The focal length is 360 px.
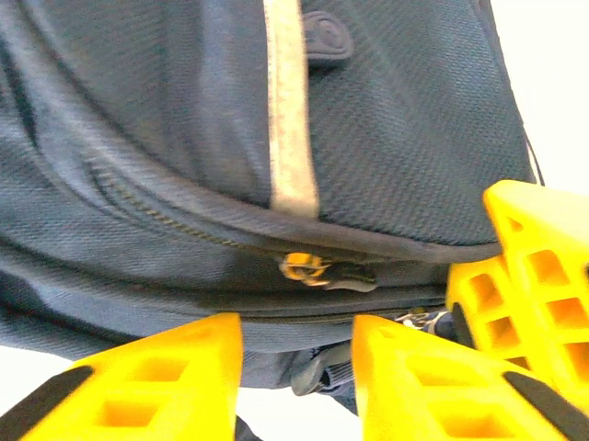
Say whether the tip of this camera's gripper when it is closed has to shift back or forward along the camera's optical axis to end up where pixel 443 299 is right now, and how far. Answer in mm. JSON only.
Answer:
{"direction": "forward", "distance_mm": 26}

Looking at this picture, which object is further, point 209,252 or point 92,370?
point 209,252

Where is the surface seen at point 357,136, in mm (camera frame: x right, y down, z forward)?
(15, -20, 86)

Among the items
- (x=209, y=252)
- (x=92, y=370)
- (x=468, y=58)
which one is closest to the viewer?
(x=92, y=370)

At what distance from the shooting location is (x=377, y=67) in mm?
95

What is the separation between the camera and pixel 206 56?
0.077 metres

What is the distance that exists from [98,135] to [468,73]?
11.5cm

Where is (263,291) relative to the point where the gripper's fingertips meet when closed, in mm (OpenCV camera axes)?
(-9, -10, 1)

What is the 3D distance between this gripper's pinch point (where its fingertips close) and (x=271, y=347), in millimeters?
23

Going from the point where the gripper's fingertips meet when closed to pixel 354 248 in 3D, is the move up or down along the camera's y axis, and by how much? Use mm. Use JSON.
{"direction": "up", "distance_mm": 23}

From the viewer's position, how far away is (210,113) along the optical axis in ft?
0.244

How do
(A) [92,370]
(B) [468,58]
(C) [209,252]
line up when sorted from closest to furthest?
(A) [92,370]
(C) [209,252]
(B) [468,58]

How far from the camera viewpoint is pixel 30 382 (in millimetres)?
186

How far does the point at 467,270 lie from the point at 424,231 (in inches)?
1.37

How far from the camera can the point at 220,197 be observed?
0.230 feet

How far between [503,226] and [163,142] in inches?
3.64

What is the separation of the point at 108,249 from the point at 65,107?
0.032m

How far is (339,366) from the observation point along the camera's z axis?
0.153 m

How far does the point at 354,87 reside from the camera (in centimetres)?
8.9

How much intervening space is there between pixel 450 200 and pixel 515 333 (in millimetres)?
46

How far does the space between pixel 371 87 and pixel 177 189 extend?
2.20 inches

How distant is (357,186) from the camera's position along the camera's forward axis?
0.082 m

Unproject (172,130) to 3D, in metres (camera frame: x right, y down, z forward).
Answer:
(-0.024, -0.017, 0.071)

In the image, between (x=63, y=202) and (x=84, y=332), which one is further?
(x=84, y=332)

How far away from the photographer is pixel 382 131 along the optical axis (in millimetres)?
90

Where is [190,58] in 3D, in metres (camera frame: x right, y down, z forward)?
(-0.022, -0.034, 0.076)

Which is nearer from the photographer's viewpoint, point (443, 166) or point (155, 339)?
point (155, 339)
